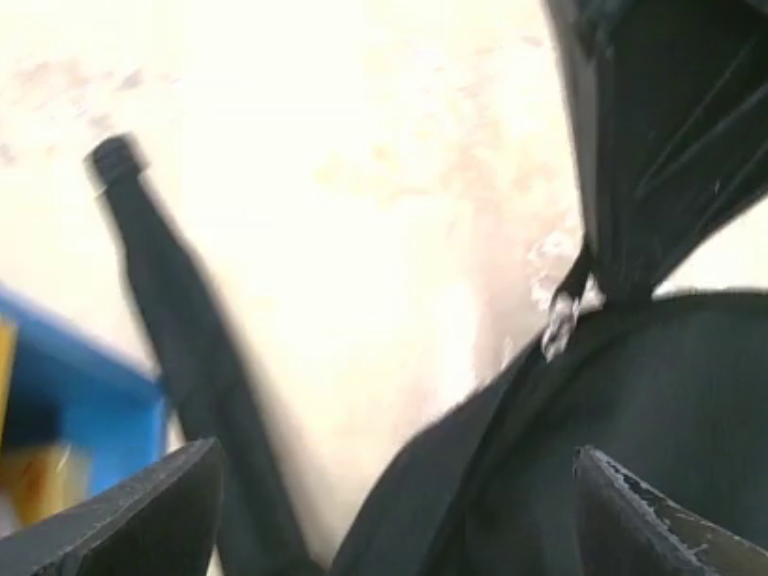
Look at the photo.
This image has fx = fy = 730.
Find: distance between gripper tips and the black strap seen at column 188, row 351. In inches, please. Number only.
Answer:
12
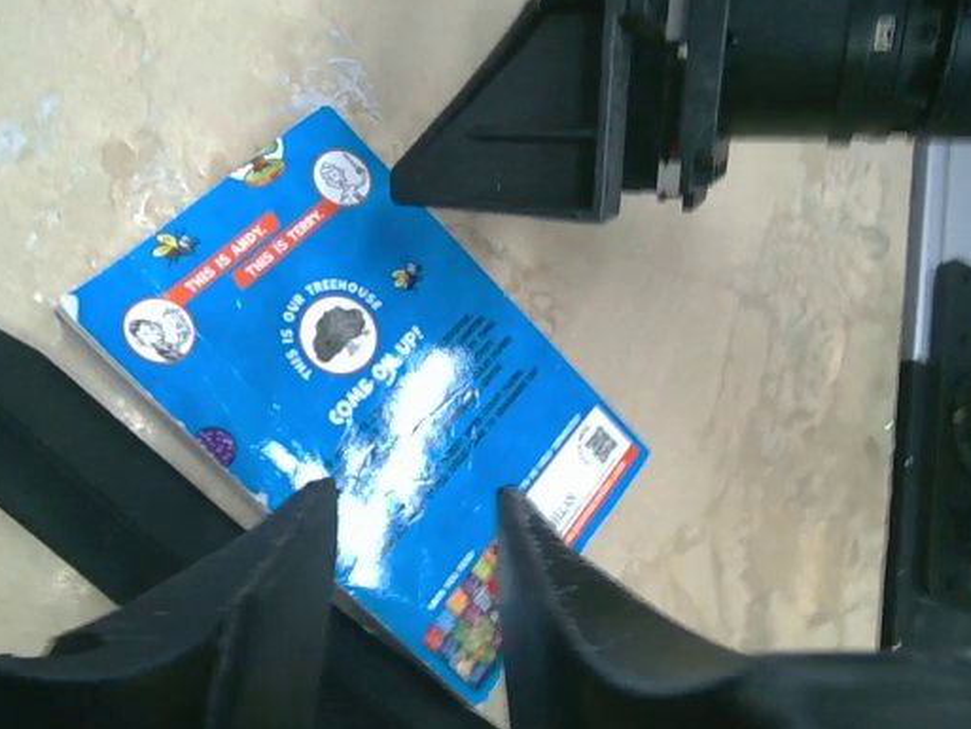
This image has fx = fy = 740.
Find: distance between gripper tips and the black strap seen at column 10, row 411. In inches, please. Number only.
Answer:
7
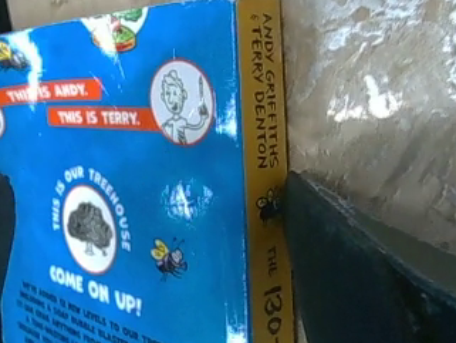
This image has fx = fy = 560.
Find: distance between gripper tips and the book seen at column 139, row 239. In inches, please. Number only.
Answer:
1
